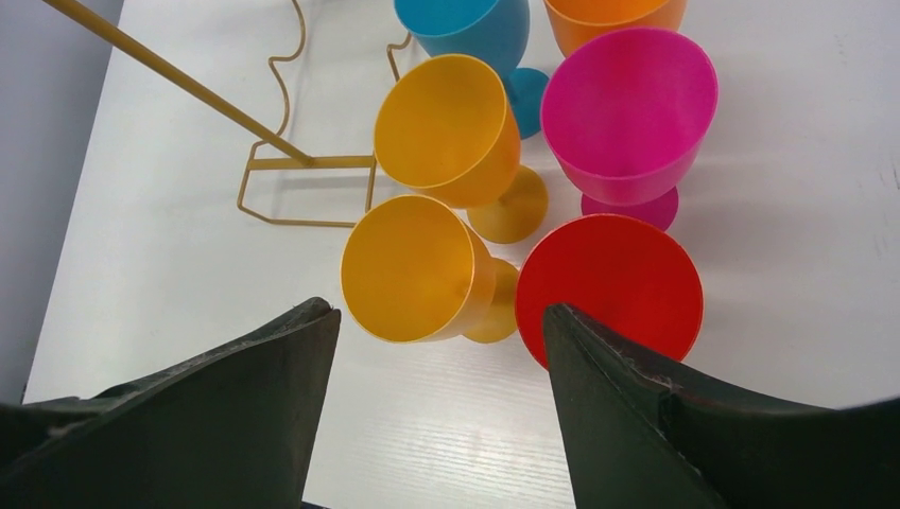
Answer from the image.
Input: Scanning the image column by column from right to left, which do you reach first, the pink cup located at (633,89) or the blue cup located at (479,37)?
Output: The pink cup.
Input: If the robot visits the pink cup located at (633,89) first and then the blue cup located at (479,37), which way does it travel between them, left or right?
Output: Left.
